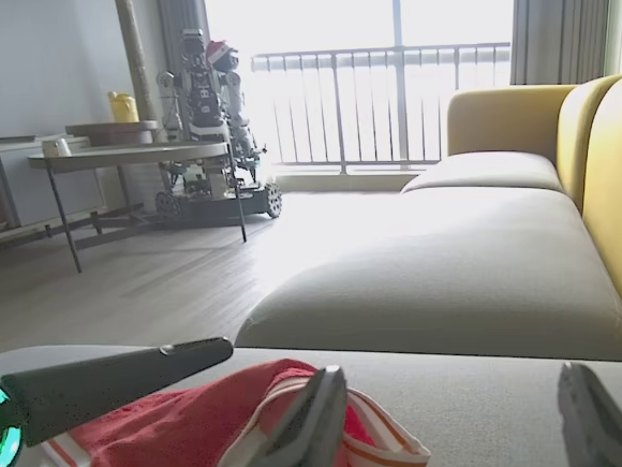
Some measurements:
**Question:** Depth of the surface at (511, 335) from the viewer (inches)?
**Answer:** The camera is 25.4 inches from the surface at (511, 335).

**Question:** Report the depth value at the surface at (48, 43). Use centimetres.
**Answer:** Roughly 349.8 centimetres.

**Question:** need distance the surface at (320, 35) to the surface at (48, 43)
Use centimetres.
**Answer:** It's about 171.5 centimetres.

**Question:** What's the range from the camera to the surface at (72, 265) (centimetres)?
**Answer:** Somewhere near 266.1 centimetres.

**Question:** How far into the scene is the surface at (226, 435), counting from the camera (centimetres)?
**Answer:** The depth is 28.9 centimetres.

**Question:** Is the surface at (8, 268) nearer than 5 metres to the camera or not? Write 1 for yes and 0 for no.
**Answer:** 1

